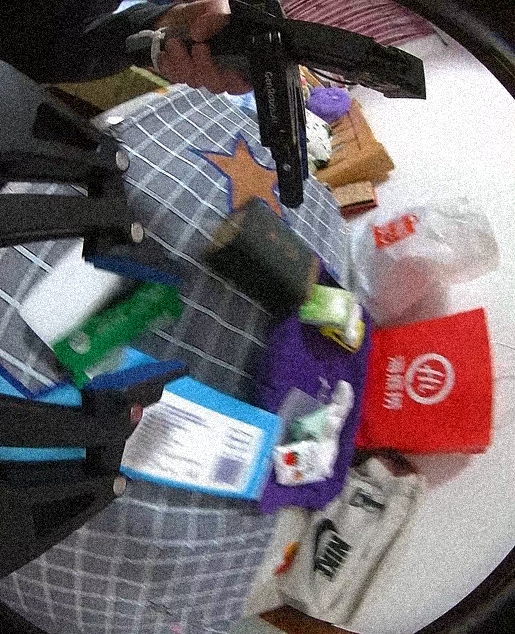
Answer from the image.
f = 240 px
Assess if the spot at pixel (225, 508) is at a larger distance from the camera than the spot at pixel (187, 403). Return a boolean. true
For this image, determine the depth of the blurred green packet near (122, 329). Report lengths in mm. 183
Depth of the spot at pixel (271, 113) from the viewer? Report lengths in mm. 96
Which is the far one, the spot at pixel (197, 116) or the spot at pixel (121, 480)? spot at pixel (197, 116)
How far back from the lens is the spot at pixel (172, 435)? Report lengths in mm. 156
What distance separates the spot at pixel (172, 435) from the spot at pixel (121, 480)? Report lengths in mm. 98
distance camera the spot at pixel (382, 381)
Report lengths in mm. 370
